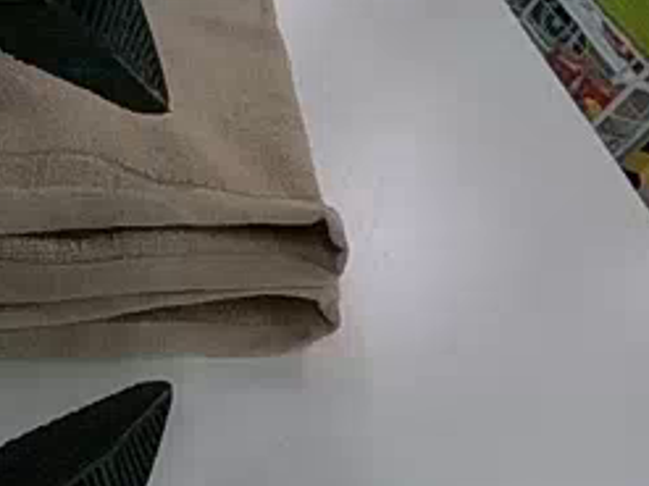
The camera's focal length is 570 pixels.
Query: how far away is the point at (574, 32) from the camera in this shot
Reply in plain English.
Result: From the lens, the point at (574, 32) is about 88.7in away.
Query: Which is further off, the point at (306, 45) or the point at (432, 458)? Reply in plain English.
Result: Of the point at (306, 45) and the point at (432, 458), the more remote from the camera is the point at (306, 45).
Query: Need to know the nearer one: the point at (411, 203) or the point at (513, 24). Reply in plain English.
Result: Measured from the camera, the closer of the point at (411, 203) and the point at (513, 24) is the point at (411, 203).
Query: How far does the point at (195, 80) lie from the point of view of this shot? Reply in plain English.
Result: Along the camera's viewing axis, the point at (195, 80) is 13.6in out.
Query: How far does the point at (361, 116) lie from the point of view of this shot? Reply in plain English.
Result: In camera coordinates, the point at (361, 116) has a depth of 16.4in.
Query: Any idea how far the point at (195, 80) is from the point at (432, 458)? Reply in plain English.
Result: The straight-line distance between the point at (195, 80) and the point at (432, 458) is 9.8in.
